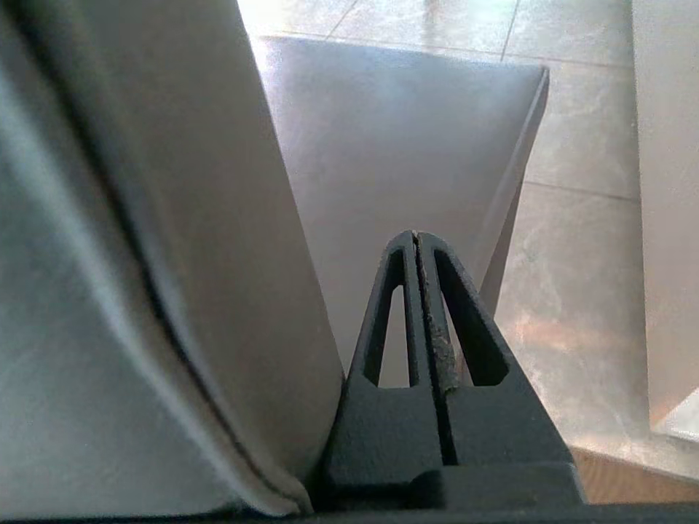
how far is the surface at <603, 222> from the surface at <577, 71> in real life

66.1 centimeters

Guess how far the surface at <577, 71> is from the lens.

140.4 centimeters

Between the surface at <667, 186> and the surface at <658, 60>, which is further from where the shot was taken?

the surface at <658, 60>

